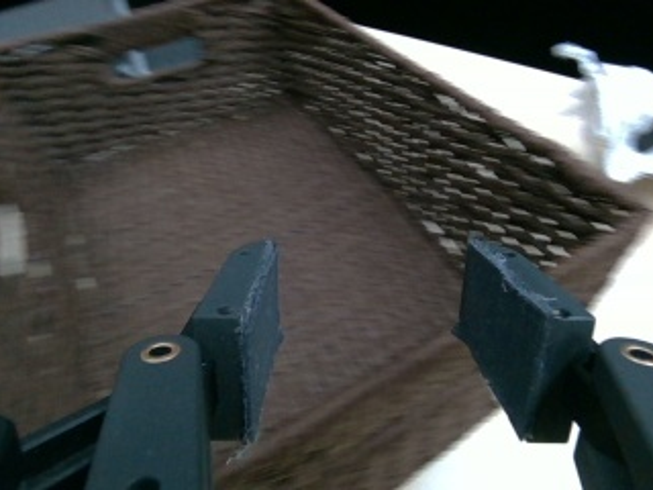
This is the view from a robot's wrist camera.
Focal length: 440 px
| closest between the surface at x=394, y=150 and the surface at x=205, y=105 | the surface at x=394, y=150 |
| the surface at x=129, y=88 behind the surface at x=425, y=233 (depth) | 5.5 cm |
| sensor-to-surface at x=431, y=299 distance | 28.0 cm |
